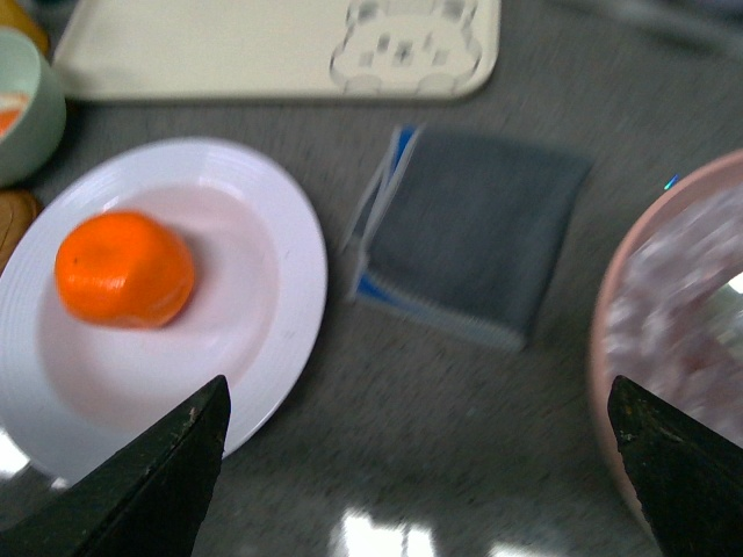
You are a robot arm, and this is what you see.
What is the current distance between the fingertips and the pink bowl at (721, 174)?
roughly 17.4 cm
